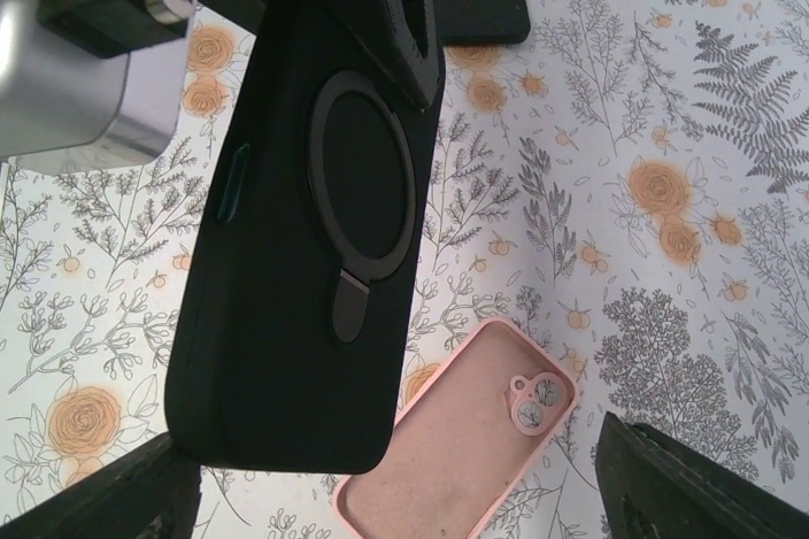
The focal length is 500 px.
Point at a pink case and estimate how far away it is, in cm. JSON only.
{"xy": [477, 422], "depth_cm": 29.5}
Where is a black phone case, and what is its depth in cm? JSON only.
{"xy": [280, 393], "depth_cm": 10.6}
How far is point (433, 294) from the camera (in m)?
0.318
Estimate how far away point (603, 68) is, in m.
0.380
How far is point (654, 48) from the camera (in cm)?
38.9
